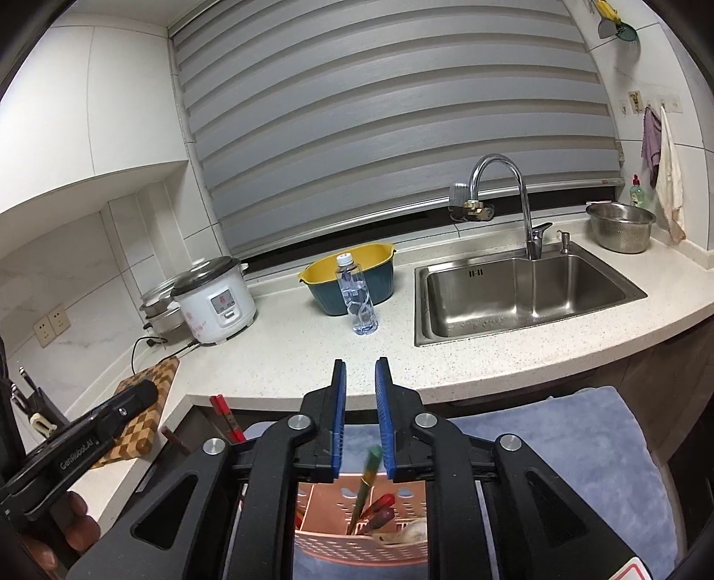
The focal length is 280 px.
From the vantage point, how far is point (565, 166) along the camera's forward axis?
697 millimetres

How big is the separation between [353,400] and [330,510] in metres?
0.226

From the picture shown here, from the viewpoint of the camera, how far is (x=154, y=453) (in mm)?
425

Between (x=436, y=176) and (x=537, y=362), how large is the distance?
68.6 cm

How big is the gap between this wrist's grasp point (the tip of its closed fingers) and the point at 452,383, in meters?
0.329

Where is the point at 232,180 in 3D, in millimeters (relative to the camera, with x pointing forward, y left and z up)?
(942, 500, 474)

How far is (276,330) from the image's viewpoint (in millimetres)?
766

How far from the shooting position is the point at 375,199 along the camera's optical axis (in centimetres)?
90.1

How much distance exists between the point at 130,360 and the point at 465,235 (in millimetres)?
1399

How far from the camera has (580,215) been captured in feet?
2.446

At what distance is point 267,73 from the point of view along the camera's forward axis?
72.4 centimetres

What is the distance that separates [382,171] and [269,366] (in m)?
0.695

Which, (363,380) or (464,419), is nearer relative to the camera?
(464,419)

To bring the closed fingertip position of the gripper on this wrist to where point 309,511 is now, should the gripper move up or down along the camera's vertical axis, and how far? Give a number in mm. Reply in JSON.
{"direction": "down", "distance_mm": 180}

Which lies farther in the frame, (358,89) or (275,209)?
(275,209)

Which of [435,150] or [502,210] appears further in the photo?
[502,210]

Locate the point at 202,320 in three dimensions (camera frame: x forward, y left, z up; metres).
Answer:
(0.737, 0.469, -0.062)

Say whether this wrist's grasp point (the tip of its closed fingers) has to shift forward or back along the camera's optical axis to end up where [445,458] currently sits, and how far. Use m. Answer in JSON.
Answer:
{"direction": "back", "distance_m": 0.066}

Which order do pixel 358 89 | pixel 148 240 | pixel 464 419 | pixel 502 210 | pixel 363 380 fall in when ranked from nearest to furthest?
pixel 464 419
pixel 363 380
pixel 358 89
pixel 502 210
pixel 148 240

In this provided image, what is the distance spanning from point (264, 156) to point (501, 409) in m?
1.045

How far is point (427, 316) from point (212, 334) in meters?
0.627

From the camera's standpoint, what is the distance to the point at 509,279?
0.800 meters

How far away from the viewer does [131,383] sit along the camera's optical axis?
644mm

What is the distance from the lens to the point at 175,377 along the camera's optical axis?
666 mm

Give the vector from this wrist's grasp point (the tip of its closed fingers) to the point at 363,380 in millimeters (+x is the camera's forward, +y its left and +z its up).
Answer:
(347, -8, -106)

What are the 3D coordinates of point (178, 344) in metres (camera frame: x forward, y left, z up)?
(0.875, 0.679, -0.168)

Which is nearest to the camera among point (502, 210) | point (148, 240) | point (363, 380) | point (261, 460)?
point (261, 460)
